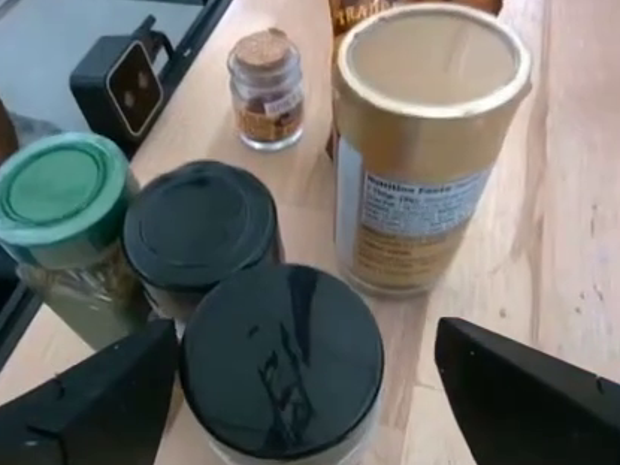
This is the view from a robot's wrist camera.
**Question:** Splitting the image with a vertical line between the green-lidded jar near <62, 190> and the black-lidded jar near <200, 228>, is the green-lidded jar near <62, 190> in the left or right part?
a: right
b: left
**Answer:** b

**Question:** If image x increased to the left instead, would the x of the small cork-stoppered saffron jar near <263, 56> minus the x of the green-lidded jar near <62, 190> be positive or negative?
a: negative
b: positive
**Answer:** a

**Question:** The black-lidded jar near <200, 228> would fall on which page of a book spread, left or right, if the image is printed as-is?
a: left
b: right
**Answer:** a

**Question:** Cutting the print down the middle and keeping only the right piece, would you still have most of the tan cardboard canister?
a: no
b: yes
**Answer:** b

**Question:** Suppose the small cork-stoppered saffron jar near <263, 56> stays put and the tan cardboard canister gets nudged toward it. Seen from the camera, does the tan cardboard canister slide right or left?
a: right
b: left
**Answer:** b

**Question:** Sorting objects by depth in ascending order, with depth measured from the camera, which comes first, the small cork-stoppered saffron jar near <263, 56> or the tan cardboard canister?
a: the tan cardboard canister
b: the small cork-stoppered saffron jar
**Answer:** a

